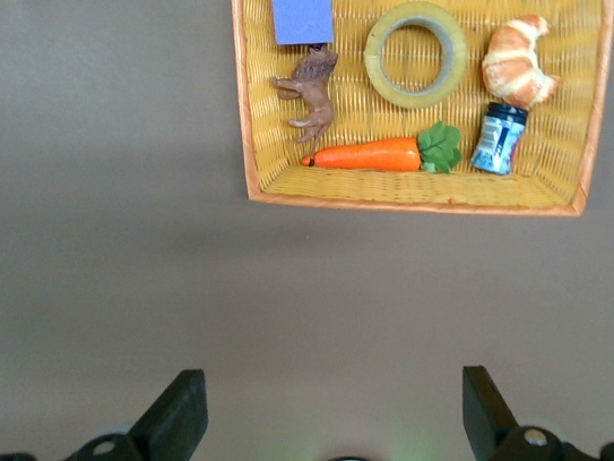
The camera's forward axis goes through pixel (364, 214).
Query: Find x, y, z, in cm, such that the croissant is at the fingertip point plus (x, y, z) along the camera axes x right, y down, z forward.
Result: (17.5, -21.0, 31.4)
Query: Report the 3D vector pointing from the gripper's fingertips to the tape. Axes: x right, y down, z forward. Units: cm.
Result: (7.8, -27.1, 29.9)
